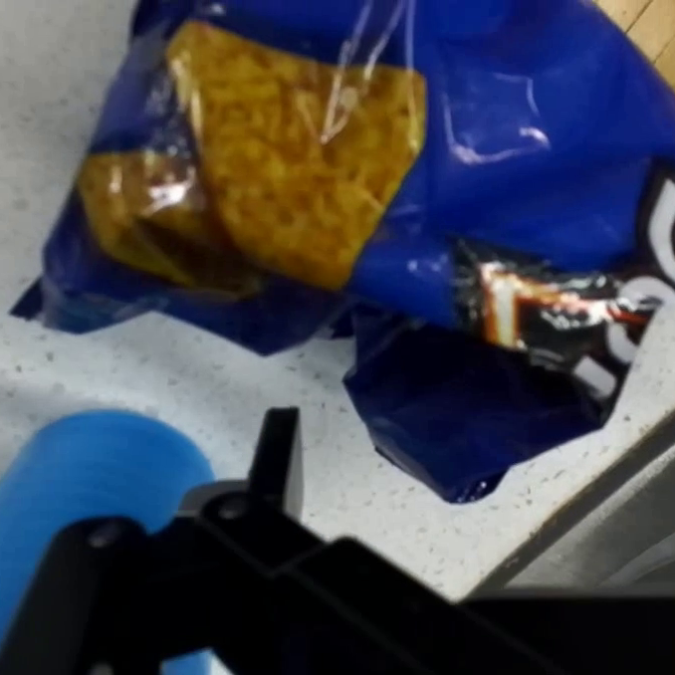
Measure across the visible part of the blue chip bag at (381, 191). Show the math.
Real size ≈ 8.9 cm
Endpoints: (116, 76), (657, 311)
Size in the image = √((657 - 116)² + (311 - 76)²) = 590 px
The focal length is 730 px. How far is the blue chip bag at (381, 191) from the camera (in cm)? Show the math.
Distance from the camera = focal length · real size / size in the image = 730 · 8.9 / 590 = 11.0 cm
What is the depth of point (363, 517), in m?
0.228
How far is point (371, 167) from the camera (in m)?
0.110
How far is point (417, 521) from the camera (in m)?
0.230
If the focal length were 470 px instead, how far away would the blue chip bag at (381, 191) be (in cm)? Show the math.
Distance from the camera = focal length · real size / size in the image = 470 · 8.9 / 590 = 7.1 cm
